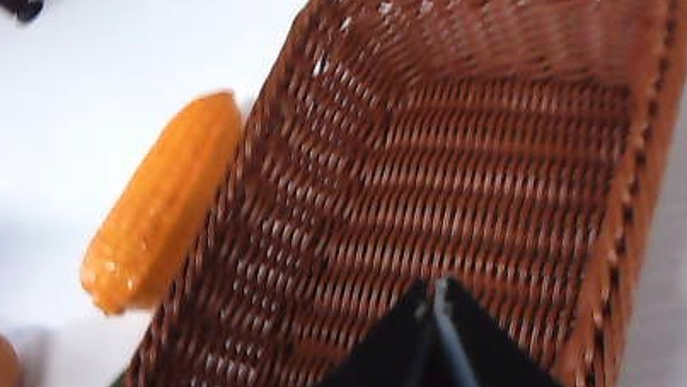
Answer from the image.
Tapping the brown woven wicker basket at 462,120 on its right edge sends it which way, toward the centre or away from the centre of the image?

toward the centre

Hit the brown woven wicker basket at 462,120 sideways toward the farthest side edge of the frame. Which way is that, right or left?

left

